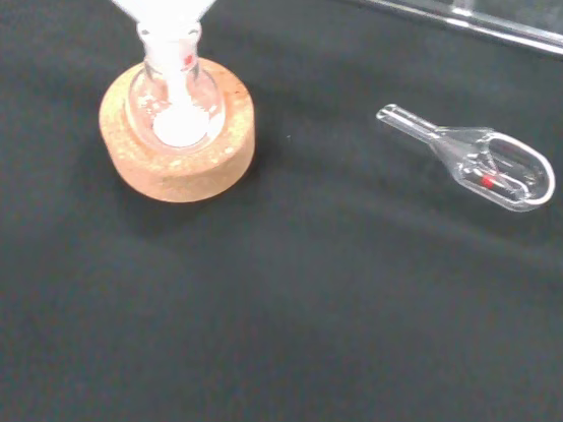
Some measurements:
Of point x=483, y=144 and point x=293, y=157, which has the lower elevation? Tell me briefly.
Of point x=483, y=144 and point x=293, y=157, point x=293, y=157 is lower.

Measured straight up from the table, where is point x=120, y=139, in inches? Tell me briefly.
Point x=120, y=139 is 1.2 in above the table.

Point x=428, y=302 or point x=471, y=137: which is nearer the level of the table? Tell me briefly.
Of point x=428, y=302 and point x=471, y=137, point x=428, y=302 is lower.

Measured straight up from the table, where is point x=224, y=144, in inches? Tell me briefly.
Relative to the table, the height of point x=224, y=144 is 1.1 in.

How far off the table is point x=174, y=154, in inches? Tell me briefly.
Point x=174, y=154 is 1.1 in above the table.

